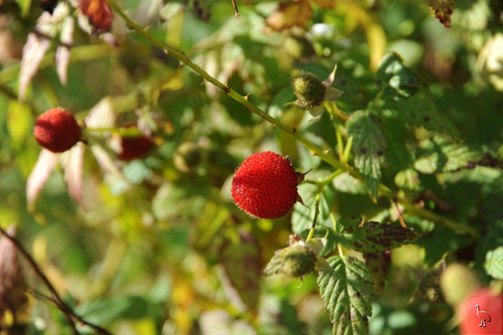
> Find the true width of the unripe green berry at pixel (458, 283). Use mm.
12 mm
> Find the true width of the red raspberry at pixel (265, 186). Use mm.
20 mm
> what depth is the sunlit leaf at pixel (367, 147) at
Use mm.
269 mm
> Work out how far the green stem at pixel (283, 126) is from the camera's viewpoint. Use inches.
10 in
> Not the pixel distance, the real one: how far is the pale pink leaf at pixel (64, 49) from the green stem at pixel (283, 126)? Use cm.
11 cm
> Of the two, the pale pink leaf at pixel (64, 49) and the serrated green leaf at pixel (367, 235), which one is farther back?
the pale pink leaf
